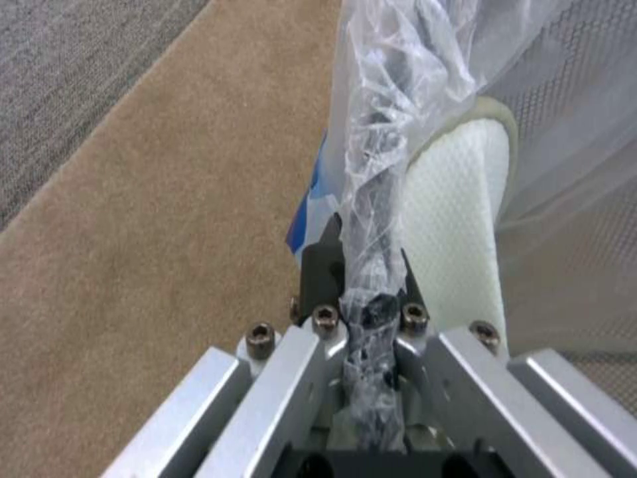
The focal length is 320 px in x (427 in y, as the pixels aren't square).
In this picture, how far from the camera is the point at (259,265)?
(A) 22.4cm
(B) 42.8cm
B
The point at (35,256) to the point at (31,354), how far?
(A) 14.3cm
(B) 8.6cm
B
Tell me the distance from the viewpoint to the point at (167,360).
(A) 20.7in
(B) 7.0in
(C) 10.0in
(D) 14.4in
D
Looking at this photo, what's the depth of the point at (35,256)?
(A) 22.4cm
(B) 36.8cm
B
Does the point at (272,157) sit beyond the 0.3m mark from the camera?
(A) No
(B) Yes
B
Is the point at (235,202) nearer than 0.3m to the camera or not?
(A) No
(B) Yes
A
